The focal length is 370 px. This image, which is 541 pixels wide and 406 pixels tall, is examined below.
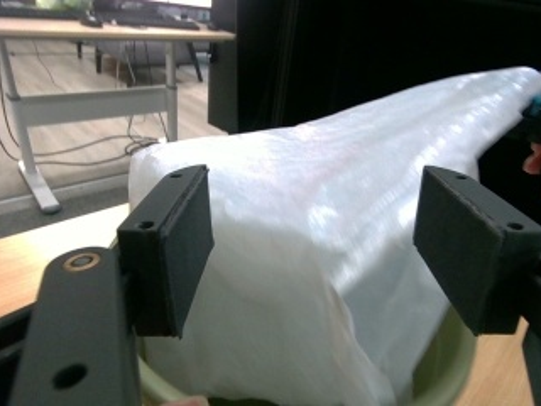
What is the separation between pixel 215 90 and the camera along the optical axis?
2.191 metres

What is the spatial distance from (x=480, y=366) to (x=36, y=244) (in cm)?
58.7

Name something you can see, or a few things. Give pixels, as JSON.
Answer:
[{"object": "bag", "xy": [316, 170]}]

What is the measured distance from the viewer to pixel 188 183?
0.322 ft

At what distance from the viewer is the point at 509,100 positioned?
200mm

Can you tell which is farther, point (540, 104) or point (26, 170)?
point (26, 170)

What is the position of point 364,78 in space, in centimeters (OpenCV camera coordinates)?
(38.0, -50.2, 145.3)

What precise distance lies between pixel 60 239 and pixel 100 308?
0.531 metres

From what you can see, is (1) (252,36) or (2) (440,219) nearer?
(2) (440,219)

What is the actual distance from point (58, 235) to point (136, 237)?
52.7 cm

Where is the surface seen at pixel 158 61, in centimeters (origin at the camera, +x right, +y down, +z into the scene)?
(-84.3, -106.5, 279.9)

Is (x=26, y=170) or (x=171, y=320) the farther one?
(x=26, y=170)

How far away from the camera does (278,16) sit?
1.616m

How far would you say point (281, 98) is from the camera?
1700 mm

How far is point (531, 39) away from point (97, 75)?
3491 mm

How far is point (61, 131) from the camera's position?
7.679 feet

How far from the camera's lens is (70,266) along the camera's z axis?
7.4cm

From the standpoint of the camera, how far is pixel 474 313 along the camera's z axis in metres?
0.079
